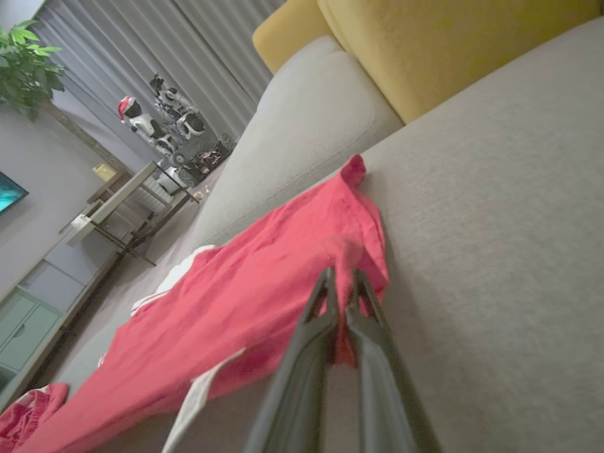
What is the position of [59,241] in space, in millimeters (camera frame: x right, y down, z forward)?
(-1698, 110, 2361)

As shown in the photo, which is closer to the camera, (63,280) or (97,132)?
(63,280)

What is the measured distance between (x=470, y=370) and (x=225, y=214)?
64.0 centimetres

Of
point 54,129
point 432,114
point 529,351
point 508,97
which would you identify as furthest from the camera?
point 54,129

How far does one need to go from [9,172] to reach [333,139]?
10.352ft

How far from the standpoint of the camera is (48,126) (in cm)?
320.0

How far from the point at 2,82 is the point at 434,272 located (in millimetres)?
3792

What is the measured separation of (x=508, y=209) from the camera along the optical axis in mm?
188

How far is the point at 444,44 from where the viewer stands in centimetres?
43.8

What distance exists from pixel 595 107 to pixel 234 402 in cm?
33.6

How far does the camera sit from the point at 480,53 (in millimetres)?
437

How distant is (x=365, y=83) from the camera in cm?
82.9

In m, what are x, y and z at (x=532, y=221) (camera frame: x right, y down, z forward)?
(0.139, -0.004, 0.172)

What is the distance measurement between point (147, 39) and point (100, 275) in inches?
94.98

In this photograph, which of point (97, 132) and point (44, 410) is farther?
point (97, 132)

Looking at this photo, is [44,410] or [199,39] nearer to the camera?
[44,410]

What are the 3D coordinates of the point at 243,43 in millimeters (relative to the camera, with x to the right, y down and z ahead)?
(-580, -1852, 3366)

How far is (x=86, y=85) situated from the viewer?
365.8 cm

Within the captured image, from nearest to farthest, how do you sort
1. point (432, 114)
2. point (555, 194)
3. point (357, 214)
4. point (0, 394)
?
point (555, 194) < point (357, 214) < point (432, 114) < point (0, 394)

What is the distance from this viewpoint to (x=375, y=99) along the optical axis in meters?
0.69

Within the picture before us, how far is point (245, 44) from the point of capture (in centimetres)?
337.1

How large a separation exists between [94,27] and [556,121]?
4279 mm

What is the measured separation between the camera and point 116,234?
2823 millimetres
